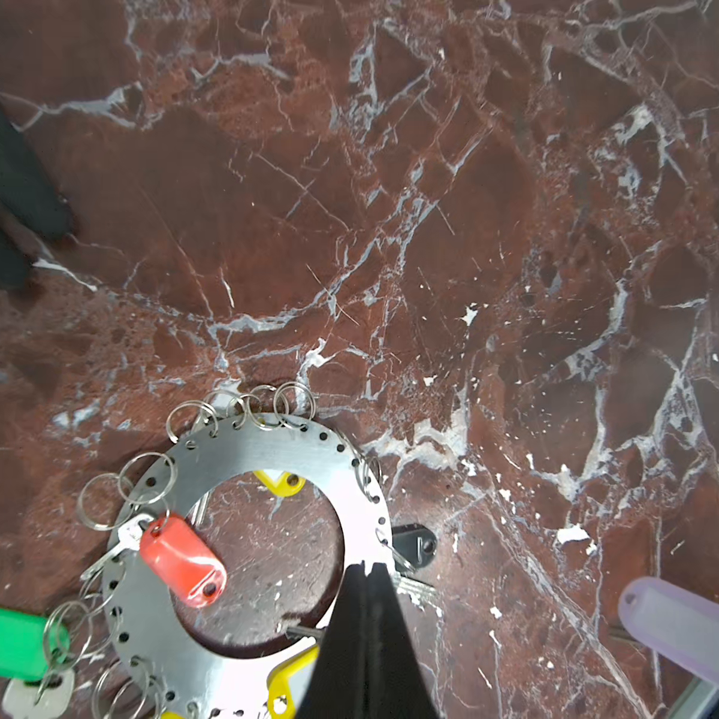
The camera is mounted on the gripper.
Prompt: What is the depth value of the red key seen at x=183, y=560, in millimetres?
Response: 191

